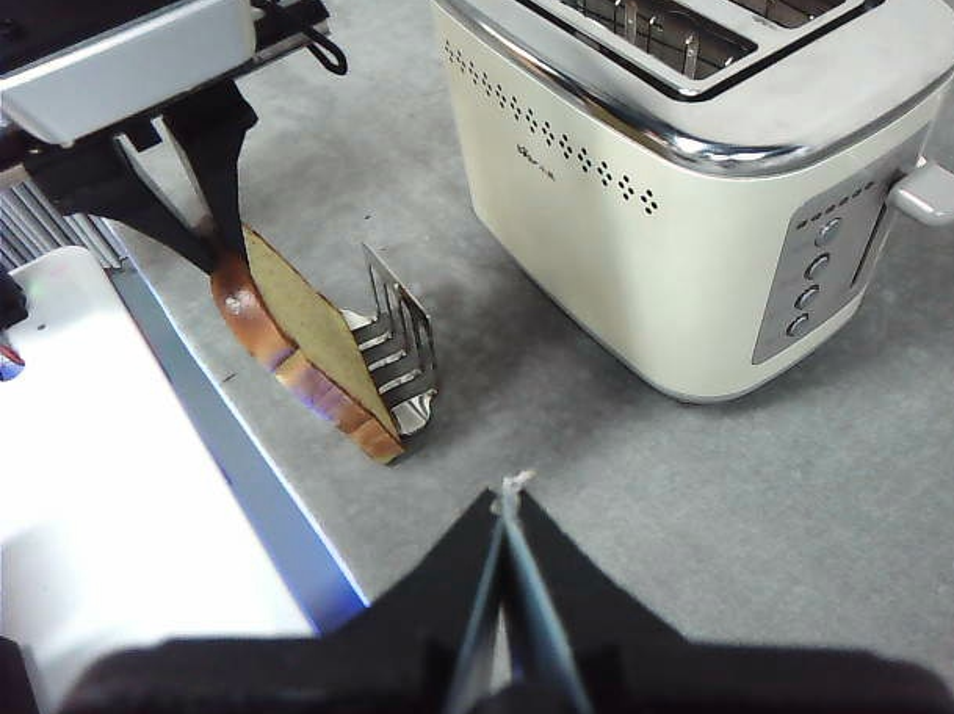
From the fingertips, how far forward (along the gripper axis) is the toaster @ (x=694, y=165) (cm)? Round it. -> ~16 cm
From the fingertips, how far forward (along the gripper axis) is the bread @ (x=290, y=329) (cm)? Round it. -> ~18 cm
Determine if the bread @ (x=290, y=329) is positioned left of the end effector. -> yes
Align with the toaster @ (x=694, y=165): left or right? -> right
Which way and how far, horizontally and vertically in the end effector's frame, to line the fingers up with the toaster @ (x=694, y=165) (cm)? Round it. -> right: 7 cm; up: 5 cm
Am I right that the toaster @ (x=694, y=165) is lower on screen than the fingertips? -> no
